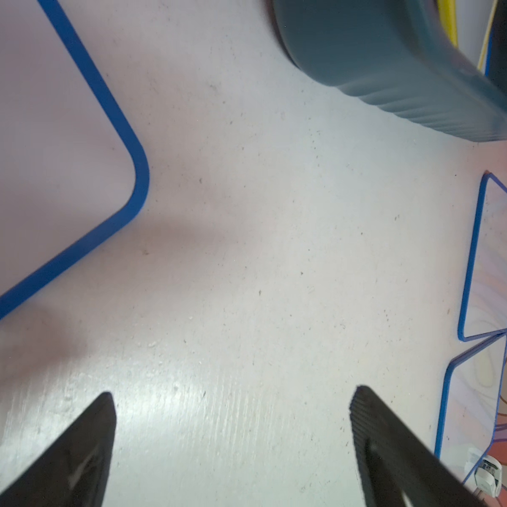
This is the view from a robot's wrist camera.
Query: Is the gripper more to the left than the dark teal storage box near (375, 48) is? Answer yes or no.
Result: yes
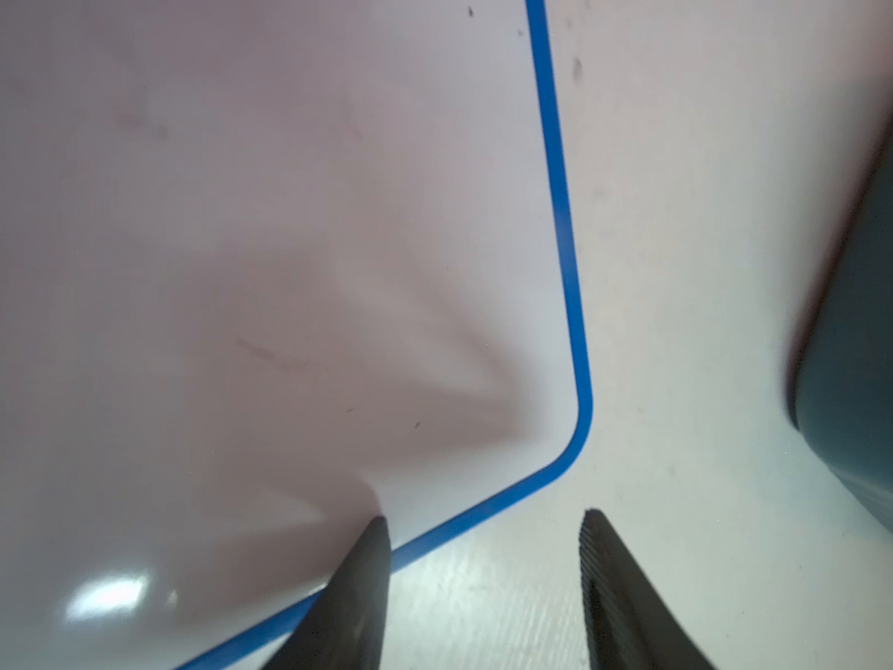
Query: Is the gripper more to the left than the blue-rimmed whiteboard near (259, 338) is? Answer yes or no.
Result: no
